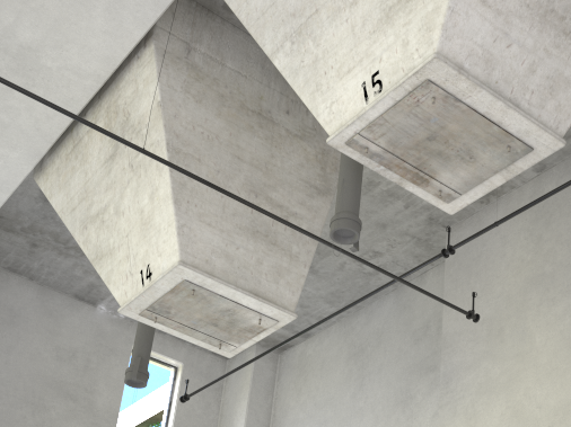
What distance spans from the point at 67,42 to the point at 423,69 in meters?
4.09

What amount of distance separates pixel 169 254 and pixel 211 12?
2.59m

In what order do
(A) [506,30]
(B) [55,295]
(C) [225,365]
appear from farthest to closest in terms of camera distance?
1. (C) [225,365]
2. (B) [55,295]
3. (A) [506,30]

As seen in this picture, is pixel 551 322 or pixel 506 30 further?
pixel 551 322

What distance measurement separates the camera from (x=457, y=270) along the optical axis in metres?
11.6

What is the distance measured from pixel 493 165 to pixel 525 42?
2.86ft

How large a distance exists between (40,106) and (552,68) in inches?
209

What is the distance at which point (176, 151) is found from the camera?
876 centimetres

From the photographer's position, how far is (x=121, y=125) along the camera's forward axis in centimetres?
947

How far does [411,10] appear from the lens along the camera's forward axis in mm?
6520

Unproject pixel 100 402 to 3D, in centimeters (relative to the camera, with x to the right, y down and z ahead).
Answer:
(-263, 269, 1399)

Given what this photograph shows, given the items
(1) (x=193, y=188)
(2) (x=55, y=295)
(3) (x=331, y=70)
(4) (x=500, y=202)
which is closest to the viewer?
(3) (x=331, y=70)

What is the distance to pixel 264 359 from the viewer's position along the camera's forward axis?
15.0m

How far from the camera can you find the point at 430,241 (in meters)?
12.4

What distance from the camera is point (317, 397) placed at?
1381 cm

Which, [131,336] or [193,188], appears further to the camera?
[131,336]

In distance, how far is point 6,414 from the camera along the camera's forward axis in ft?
43.0

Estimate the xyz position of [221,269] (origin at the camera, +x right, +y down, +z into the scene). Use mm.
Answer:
(-540, 482, 8469)

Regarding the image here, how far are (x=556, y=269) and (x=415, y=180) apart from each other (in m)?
3.59

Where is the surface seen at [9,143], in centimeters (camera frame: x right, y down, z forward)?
(-282, -69, 1052)

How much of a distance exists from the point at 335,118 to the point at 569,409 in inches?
158

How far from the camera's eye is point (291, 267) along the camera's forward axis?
896 centimetres

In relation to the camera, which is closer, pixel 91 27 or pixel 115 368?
pixel 91 27
